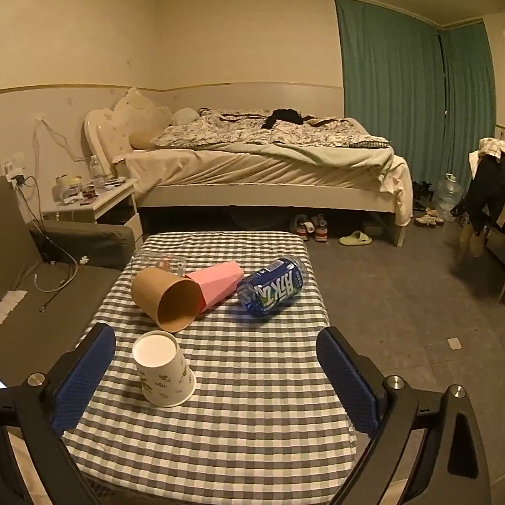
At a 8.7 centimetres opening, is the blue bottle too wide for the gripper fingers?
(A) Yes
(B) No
(B) No
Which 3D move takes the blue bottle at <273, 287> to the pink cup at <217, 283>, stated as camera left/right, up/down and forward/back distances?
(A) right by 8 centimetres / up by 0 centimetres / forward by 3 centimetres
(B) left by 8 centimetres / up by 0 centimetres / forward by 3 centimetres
(B) left by 8 centimetres / up by 0 centimetres / forward by 3 centimetres
